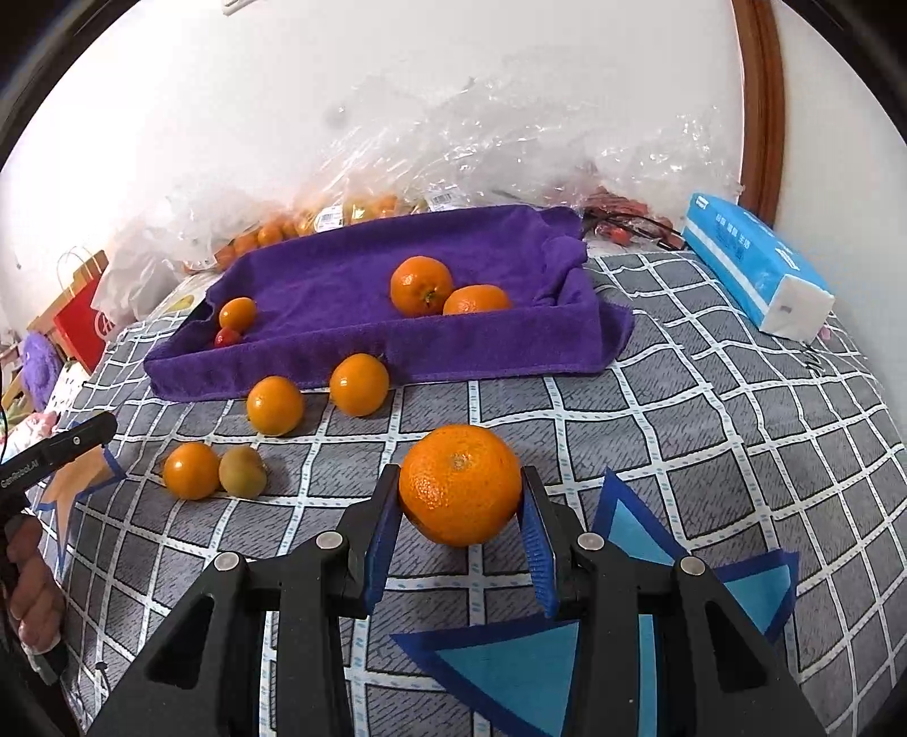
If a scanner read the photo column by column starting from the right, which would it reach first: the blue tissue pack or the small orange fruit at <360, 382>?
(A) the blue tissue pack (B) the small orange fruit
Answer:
(A)
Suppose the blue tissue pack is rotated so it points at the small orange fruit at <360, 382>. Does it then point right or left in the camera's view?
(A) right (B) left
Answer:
(B)
